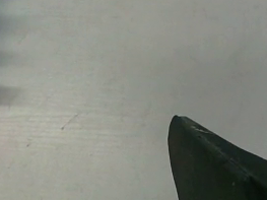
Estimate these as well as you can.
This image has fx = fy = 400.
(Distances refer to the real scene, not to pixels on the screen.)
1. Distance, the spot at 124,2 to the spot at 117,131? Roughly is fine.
13 cm.
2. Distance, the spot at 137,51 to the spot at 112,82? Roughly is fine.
4 cm.
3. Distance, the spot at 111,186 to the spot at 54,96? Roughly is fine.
10 cm.
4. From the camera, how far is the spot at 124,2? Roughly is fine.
40 cm.
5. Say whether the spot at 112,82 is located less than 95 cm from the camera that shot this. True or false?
True.
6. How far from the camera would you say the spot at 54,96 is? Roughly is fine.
38 cm.
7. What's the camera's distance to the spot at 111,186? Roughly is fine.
37 cm.
